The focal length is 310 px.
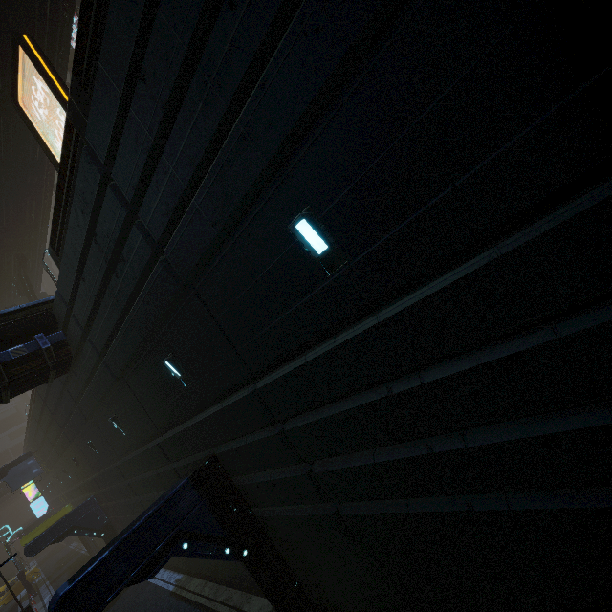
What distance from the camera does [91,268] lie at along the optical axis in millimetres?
7977

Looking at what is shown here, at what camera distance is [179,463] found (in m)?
9.54

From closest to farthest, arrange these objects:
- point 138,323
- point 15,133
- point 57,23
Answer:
point 138,323, point 57,23, point 15,133

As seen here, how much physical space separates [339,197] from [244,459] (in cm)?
615

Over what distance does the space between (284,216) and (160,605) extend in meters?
17.3

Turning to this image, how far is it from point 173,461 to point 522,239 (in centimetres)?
1134

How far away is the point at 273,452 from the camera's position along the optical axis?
629cm

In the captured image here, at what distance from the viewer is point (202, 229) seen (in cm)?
510

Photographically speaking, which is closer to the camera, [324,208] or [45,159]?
[324,208]

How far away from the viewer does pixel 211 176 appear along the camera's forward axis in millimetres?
4578

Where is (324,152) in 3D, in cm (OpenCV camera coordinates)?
(23, -187, 373)

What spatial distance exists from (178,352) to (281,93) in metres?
6.00

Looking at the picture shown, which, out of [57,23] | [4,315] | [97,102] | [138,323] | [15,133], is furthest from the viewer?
[15,133]

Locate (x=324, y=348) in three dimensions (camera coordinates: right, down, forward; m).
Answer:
(0.28, 0.64, 4.59)

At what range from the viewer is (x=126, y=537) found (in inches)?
238

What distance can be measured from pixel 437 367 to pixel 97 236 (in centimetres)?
777

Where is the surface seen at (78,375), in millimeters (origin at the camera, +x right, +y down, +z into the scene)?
(-8889, 2713, 11977)

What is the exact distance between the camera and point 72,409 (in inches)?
580

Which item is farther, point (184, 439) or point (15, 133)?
point (15, 133)

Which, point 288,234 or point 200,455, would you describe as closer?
point 288,234

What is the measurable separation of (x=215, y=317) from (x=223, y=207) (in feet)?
7.67

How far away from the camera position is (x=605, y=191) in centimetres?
241

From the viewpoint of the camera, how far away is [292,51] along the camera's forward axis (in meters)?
3.31
